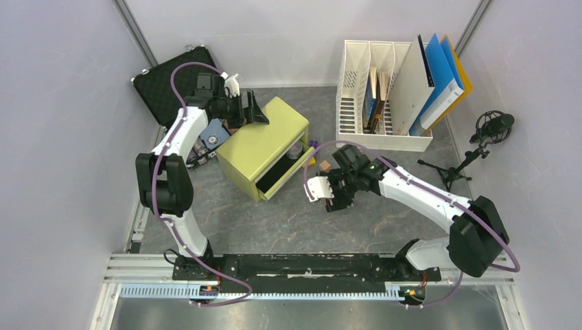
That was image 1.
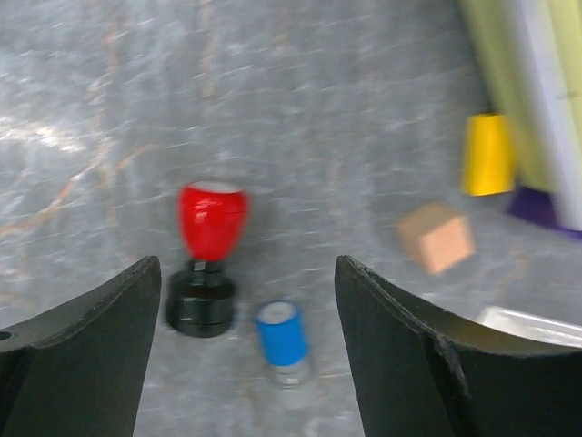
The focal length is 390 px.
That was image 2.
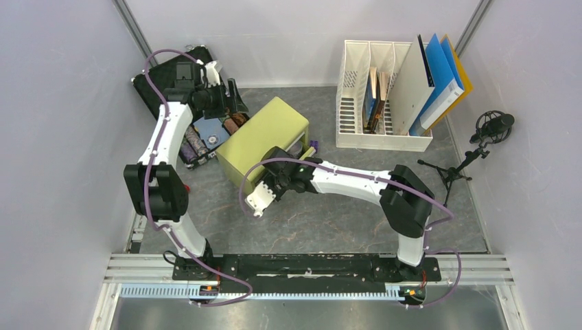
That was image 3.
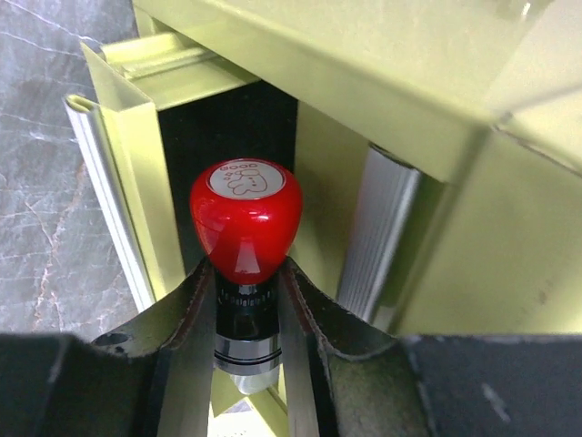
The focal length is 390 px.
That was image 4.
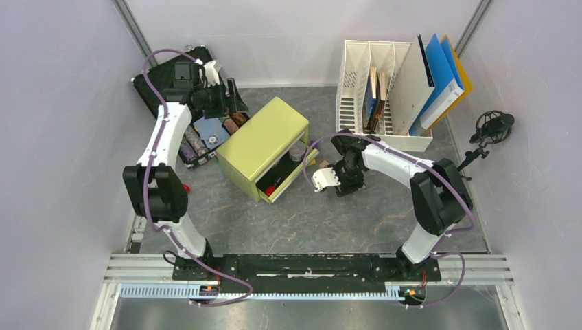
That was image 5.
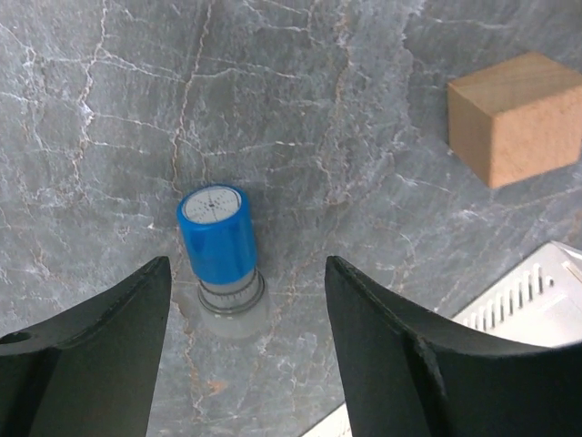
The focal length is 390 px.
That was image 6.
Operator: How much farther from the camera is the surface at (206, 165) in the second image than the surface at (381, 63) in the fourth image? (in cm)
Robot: 13.1 centimetres
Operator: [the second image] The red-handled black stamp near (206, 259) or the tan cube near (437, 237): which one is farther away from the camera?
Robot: the tan cube
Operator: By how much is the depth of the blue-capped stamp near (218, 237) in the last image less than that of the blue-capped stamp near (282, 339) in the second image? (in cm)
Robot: 10.6 centimetres
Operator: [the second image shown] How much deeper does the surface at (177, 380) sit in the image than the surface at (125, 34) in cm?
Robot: ~7.5 centimetres
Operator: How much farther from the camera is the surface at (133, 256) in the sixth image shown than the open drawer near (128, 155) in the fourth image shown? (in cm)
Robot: 7.4 centimetres
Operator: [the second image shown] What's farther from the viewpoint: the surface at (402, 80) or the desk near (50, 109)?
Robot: the surface at (402, 80)
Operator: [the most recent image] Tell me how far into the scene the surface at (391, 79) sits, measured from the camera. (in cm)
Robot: ~14.1 centimetres
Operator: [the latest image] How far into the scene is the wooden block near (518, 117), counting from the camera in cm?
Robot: ~12.5 centimetres
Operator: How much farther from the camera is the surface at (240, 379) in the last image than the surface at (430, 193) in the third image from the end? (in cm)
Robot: 18.1 centimetres
